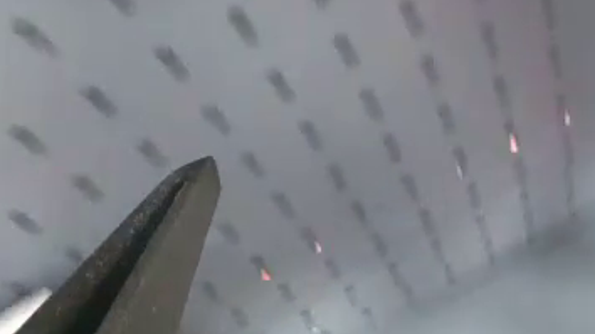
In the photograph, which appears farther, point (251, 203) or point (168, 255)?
point (251, 203)

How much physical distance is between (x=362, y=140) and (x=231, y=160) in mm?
50

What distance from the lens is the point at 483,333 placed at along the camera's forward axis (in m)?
0.267

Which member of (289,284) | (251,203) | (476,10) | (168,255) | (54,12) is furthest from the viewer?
(289,284)

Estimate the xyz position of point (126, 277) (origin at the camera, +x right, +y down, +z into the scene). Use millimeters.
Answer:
(-28, 19, 96)

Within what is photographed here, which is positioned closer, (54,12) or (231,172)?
(54,12)

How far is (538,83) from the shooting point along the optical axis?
0.215 m

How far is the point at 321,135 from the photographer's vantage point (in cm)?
20.8

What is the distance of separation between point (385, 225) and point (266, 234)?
0.180 feet

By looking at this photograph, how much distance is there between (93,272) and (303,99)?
0.379 feet

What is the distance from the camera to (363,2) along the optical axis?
178 millimetres

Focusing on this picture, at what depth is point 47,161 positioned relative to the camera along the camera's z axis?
18.9 cm

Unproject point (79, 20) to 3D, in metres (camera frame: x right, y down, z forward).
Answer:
(-0.058, -0.039, 0.164)

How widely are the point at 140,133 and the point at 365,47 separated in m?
0.079

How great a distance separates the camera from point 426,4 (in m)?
0.183

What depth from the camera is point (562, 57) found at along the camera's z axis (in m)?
0.210

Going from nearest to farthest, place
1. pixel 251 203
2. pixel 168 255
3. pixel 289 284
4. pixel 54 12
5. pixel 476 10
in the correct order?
pixel 168 255 < pixel 54 12 < pixel 476 10 < pixel 251 203 < pixel 289 284

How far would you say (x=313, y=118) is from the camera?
7.96 inches

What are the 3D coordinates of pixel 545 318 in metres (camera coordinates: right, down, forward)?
(0.125, 0.076, 0.258)

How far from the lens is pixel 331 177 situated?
0.728 feet

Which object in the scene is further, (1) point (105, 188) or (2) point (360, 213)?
(2) point (360, 213)

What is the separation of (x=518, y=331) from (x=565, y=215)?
6.9cm

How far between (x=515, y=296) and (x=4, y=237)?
0.228 metres
